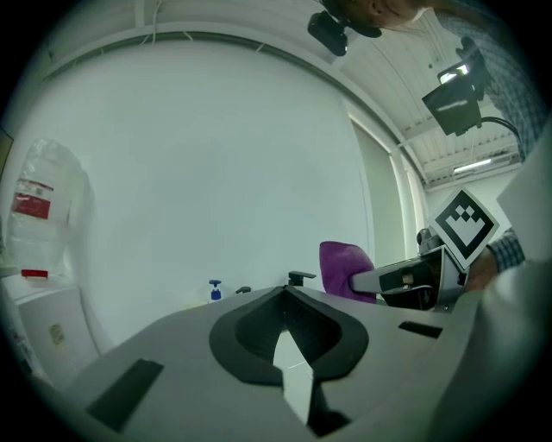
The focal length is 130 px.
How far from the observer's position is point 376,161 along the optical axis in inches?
58.59

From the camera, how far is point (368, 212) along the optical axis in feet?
2.811

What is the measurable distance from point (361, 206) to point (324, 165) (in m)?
0.404

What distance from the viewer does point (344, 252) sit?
0.184 metres

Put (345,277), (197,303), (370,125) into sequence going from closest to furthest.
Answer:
(345,277) < (197,303) < (370,125)

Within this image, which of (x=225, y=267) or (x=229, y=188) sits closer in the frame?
(x=225, y=267)

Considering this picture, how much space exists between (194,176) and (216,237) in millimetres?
242

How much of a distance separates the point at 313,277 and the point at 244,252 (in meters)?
0.259

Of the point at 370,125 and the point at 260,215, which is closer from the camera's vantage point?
the point at 260,215

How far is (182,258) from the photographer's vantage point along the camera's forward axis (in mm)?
368

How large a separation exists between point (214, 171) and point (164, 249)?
330mm

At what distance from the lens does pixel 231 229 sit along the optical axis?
45.1 centimetres

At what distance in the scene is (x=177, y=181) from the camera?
39.1 cm

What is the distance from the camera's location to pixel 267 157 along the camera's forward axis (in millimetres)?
556

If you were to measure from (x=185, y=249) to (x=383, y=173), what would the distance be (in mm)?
2292

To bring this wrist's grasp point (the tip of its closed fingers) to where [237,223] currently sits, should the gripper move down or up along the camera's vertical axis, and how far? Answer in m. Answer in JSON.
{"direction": "up", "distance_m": 0.042}

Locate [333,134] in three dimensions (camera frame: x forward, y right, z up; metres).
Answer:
(0.817, 0.403, 0.632)

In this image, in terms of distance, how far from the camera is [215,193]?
444 millimetres

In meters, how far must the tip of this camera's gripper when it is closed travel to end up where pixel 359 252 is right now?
0.139

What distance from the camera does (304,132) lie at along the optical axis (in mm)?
688

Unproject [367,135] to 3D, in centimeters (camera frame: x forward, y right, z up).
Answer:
(152.8, 133.9, 126.1)

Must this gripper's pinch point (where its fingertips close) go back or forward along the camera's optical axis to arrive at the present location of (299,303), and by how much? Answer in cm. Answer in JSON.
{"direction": "back", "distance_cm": 2.8}

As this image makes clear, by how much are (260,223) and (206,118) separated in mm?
539

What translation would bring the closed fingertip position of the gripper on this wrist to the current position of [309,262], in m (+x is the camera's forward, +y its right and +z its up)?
(0.456, 0.131, -0.137)

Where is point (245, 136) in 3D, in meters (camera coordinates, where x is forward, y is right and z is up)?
(0.525, -0.150, 0.378)

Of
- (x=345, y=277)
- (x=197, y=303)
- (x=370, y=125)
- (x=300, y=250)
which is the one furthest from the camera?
(x=370, y=125)
